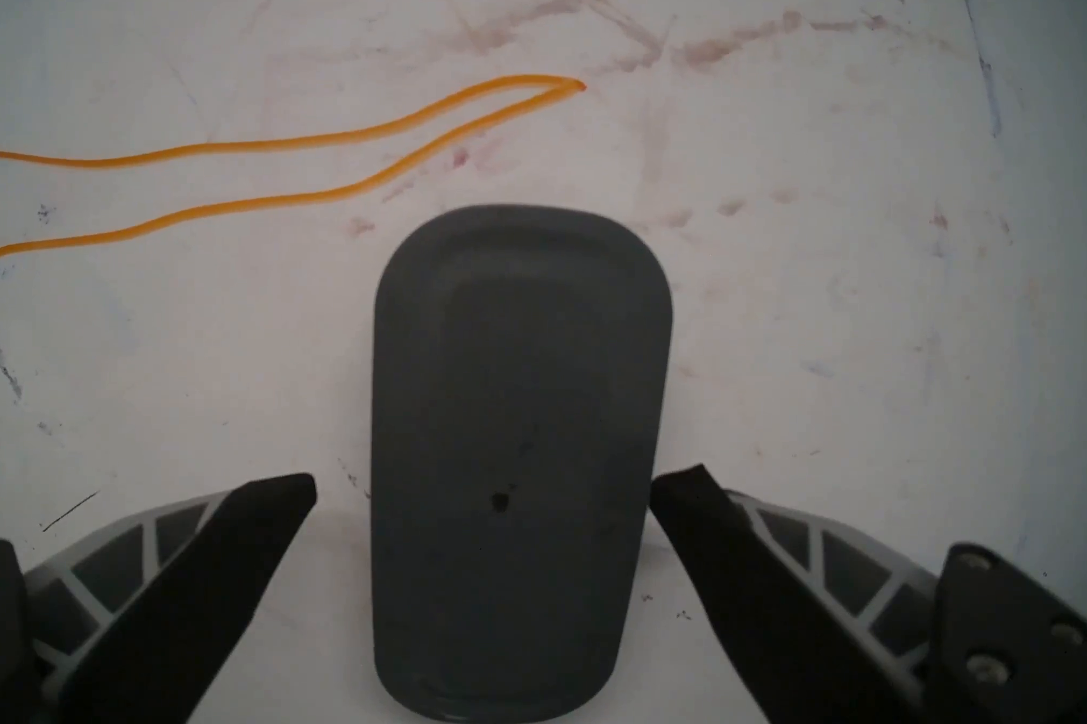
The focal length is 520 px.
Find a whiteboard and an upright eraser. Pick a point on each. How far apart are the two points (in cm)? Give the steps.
Whiteboard: pixel (842, 417), depth ≈ 13.1 cm
Upright eraser: pixel (518, 463), depth ≈ 10.3 cm
Difference in the image plane ≈ 9.0 cm
Depth difference = 13.1 - 10.3 = 2.8 cm
Straight-line distance = √(difference in the image plane² + depth difference²) = √(9.0² + 2.8²) = 9.4 cm
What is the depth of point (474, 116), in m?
0.112
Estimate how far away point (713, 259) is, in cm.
12.1
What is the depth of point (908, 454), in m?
0.135
